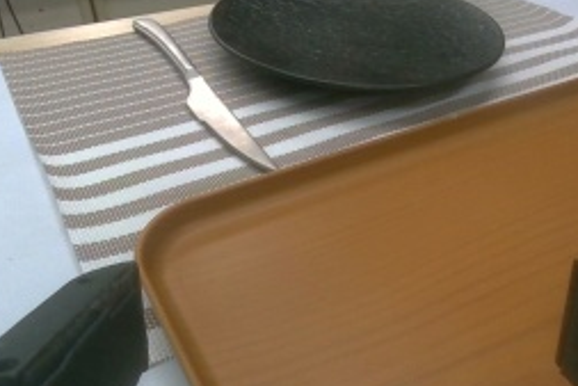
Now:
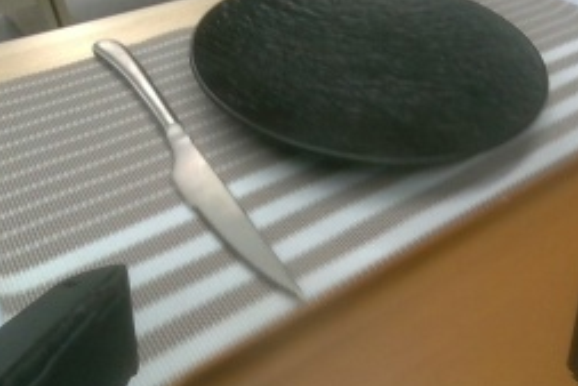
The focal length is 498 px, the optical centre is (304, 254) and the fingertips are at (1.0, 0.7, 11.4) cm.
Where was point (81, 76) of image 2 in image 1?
[121, 42]
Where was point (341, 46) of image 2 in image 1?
[336, 27]
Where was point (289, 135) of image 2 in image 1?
[282, 68]
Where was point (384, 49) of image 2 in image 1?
[372, 29]
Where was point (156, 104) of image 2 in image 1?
[179, 59]
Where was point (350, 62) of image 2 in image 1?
[342, 37]
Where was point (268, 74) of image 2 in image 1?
[272, 40]
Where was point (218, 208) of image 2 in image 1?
[220, 122]
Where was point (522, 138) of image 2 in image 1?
[484, 89]
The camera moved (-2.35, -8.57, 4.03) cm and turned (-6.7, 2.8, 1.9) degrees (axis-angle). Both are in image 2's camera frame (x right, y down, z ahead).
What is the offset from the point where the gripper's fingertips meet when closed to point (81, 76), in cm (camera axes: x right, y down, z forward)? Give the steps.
In image 1: (121, 42)
Lens distortion: small
With the camera's turn undone = (121, 42) rotated by (6.7, -2.8, -1.9) degrees = (72, -29)
Parallax in y = -29 - 76 = -105 px
Pixels from centre = -29 - 254 = -283 px
Depth = (focal length × move down - pixels from centre × move ahead) / parallax = (498 × (-8.57) - (-283) × 4.03) / (-105) = (-4267.86 - (-1140.49)) / (-105) = -3127.37 / (-105) = 29.8 cm
Right of the camera ≈ -13.5 cm
Down from the camera ≈ -10.7 cm
From the fingertips = (right, down, depth) - fingertips = (-13.5, -10.7, 29.8) - (1.0, 0.7, 11.4) = (-14.5, -11.4, 18.4) cm
Would the fingertips close on that exact spot? no
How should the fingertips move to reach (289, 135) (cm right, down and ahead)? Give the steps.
In image 1: (282, 68)
Lens distortion: small
With the camera's turn undone = (282, 68) rotated by (6.7, -2.8, -1.9) degrees = (248, -1)
Parallax in y = -1 - 135 = -136 px
Pixels from centre = -1 - 254 = -255 px
Depth = (focal length × move down - pixels from centre × move ahead) / parallax = (498 × (-8.57) - (-255) × 4.03) / (-136) = (-4267.86 - (-1027.65)) / (-136) = -3240.21 / (-136) = 23.8 cm
Right of the camera = (x - centre x) × depth / focal length = (289 - 304) × 23.8 / 498 = -0.7 cm
Down from the camera = (y - centre y) × depth / focal length = (135 - 254) × 23.8 / 498 = -5.7 cm
From the fingertips = (right, down, depth) - fingertips = (-0.7, -5.7, 23.8) - (1.0, 0.7, 11.4) = (-1.7, -6.4, 12.4) cm
Would the fingertips close on that exact spot? no
